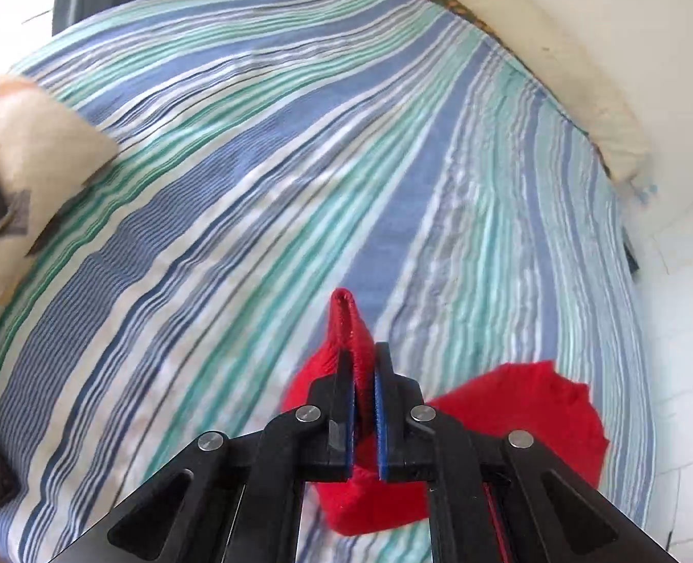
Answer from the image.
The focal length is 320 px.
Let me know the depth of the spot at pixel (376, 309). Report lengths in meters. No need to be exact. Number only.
0.31
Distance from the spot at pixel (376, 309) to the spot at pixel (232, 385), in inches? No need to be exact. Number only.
6
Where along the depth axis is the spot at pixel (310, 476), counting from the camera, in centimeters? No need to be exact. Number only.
7
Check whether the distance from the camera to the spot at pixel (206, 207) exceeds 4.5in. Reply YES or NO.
YES
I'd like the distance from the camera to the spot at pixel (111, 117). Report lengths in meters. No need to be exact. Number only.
0.25
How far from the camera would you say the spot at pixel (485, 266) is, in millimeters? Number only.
430
